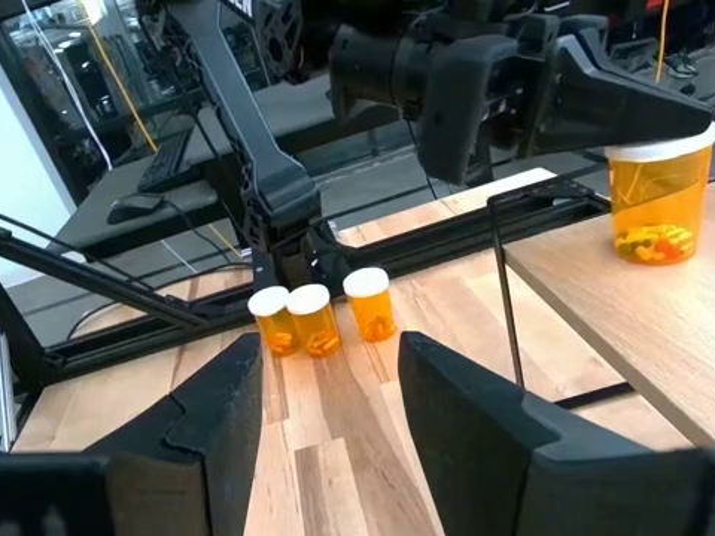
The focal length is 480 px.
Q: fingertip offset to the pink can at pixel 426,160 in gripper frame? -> No pink can in view, so I can't say.
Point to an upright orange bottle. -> 660,194
